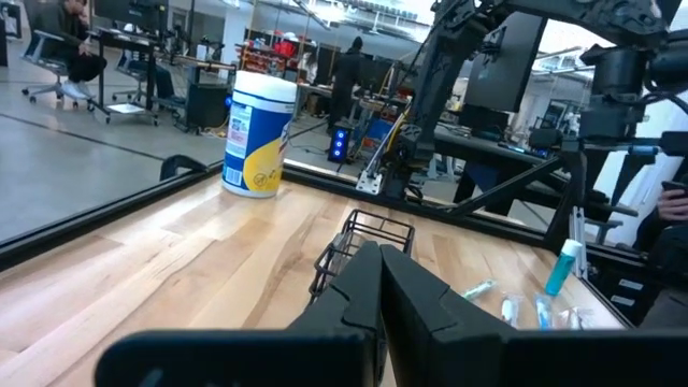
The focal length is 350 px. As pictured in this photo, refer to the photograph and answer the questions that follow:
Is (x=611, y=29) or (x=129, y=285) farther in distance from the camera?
(x=611, y=29)

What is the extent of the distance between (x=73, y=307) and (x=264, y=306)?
7.30 inches

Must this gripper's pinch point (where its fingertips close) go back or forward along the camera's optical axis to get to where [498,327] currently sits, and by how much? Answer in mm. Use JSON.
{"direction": "back", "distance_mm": 51}

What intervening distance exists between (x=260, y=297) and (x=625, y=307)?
0.922 metres

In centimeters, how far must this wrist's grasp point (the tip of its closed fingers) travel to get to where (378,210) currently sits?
69.2

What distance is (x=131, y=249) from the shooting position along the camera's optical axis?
1.425ft

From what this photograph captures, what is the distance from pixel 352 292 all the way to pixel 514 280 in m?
0.636

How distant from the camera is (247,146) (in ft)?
2.117

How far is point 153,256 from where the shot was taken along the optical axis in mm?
434

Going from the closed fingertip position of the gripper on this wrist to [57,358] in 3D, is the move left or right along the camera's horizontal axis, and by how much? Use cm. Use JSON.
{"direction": "left", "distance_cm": 25.5}

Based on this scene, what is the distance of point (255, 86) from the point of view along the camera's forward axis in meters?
0.612

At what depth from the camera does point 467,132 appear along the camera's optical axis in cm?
133.9

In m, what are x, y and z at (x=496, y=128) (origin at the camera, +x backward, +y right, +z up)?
(-1.337, 0.574, 0.264)

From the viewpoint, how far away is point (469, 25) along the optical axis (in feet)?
1.968

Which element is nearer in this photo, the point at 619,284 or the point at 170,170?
the point at 170,170

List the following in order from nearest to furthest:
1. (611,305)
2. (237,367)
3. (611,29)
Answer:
(237,367), (611,29), (611,305)

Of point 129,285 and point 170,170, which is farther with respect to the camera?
point 170,170

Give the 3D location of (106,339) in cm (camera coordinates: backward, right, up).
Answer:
(-31.5, -22.0, -13.0)

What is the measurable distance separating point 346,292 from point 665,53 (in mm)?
549

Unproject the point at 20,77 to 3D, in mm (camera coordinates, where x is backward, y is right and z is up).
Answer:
(-4198, -3968, 1449)

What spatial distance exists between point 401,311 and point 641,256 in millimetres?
1085

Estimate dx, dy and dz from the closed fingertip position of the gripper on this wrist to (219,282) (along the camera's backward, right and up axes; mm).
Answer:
(-310, -164, -84)

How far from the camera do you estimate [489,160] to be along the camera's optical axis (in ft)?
3.732

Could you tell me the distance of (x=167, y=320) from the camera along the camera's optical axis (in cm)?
34.8

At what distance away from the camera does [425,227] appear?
763 mm

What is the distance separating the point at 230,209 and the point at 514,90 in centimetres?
101.6

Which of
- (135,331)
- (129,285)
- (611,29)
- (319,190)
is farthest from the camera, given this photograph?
(319,190)
